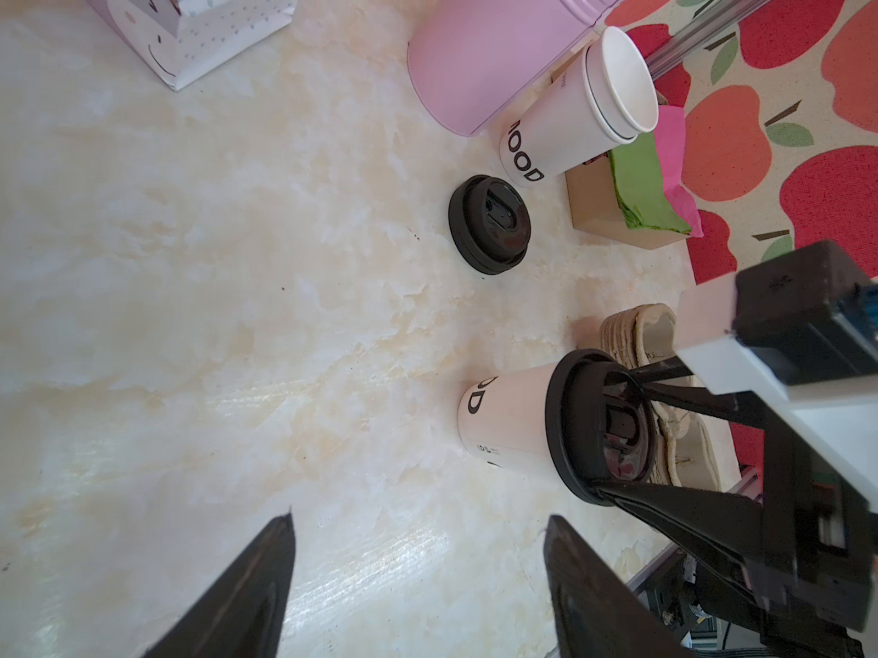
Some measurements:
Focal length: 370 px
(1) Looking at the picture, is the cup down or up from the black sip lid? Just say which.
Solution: Up.
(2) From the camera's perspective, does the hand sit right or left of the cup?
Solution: Left.
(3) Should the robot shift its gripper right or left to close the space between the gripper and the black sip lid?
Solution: Right.
